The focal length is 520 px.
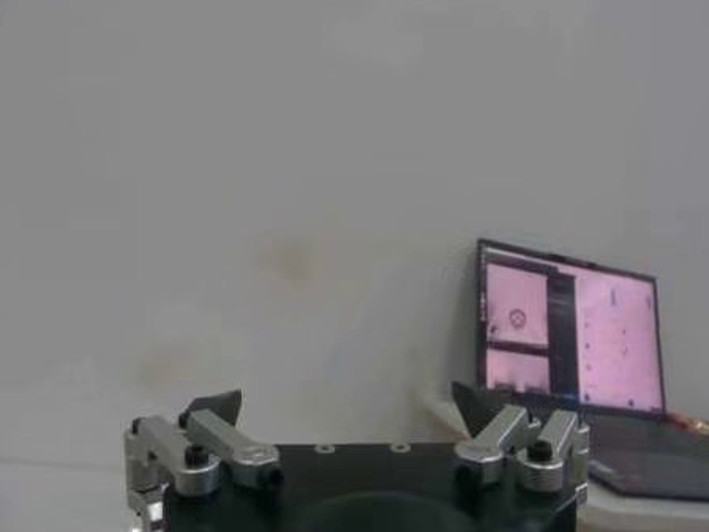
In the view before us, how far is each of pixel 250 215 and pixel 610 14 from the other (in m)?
0.717

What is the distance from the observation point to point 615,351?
2.813 ft

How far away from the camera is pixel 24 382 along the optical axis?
25.01 inches

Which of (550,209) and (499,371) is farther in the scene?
(550,209)

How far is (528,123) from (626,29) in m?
0.269

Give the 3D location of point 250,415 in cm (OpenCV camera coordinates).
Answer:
(-14.9, 21.3, 72.9)

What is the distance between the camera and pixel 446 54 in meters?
0.820

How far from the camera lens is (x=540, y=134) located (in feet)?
2.892

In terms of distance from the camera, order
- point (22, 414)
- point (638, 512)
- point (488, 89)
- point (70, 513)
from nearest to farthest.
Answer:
point (638, 512) < point (70, 513) < point (22, 414) < point (488, 89)

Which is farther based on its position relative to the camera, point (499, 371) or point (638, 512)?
point (499, 371)

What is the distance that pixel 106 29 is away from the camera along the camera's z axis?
667mm

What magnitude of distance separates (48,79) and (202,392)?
460 millimetres

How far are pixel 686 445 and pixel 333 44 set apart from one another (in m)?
0.742

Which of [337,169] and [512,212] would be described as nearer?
[337,169]

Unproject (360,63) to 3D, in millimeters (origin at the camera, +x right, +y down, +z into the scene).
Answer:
(8, -298, 774)

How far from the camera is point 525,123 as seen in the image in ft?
2.856

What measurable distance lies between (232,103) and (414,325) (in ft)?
1.386

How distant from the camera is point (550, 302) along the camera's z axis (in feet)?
2.753

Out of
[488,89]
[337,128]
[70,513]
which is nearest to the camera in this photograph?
[70,513]

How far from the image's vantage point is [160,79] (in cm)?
68.5

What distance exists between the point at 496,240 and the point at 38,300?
0.676 m

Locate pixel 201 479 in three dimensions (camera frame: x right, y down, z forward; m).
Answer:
(-0.043, 0.060, 0.143)

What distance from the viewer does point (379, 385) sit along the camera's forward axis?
795 mm
